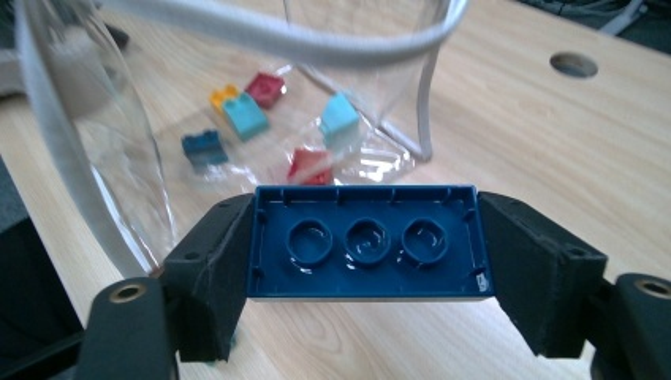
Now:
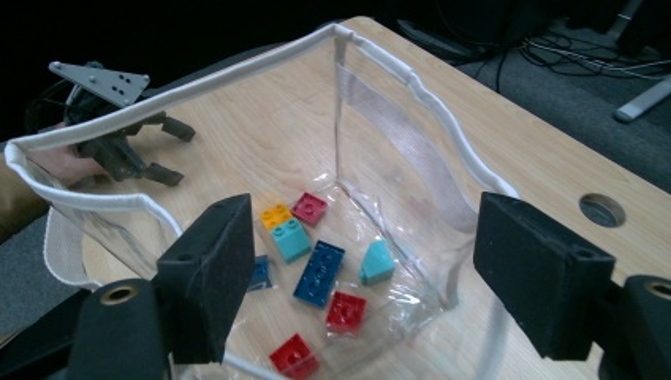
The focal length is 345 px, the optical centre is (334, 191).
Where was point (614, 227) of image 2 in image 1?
[587, 77]
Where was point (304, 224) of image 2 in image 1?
[260, 104]
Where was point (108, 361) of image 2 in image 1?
on the gripper
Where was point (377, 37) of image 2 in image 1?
out of view
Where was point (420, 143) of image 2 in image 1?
out of view
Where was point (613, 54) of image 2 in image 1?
out of view
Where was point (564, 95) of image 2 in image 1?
hidden
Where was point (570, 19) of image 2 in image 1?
out of view
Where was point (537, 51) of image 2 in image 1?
out of view
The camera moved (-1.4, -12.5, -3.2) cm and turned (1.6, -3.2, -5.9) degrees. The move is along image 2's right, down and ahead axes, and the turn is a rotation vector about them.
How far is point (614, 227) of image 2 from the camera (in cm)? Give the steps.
Same point in image 1: (587, 77)
Lens distortion: small
With the camera's turn undone = (587, 77) rotated by (-1.6, 3.2, 5.9) degrees = (626, 111)
Shift in y = 111 - 227 = -116 px
Pixels from centre = 111 - 191 = -80 px
Depth = (focal length × move down - pixels from centre × move ahead) / shift = (345 × (-12.5) - (-80) × (-3.2)) / (-116) = (-4312.5 - 256) / (-116) = -4568.5 / (-116) = 39.4 cm
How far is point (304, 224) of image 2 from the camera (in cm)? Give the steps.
Same point in image 1: (260, 104)
Lens distortion: small
With the camera's turn undone = (260, 104) rotated by (-1.6, 3.2, 5.9) degrees = (289, 109)
Shift in y = 109 - 224 = -115 px
Pixels from centre = 109 - 191 = -82 px
Depth = (focal length × move down - pixels from centre × move ahead) / shift = (345 × (-12.5) - (-82) × (-3.2)) / (-115) = (-4312.5 - 262.4) / (-115) = -4574.9 / (-115) = 39.8 cm
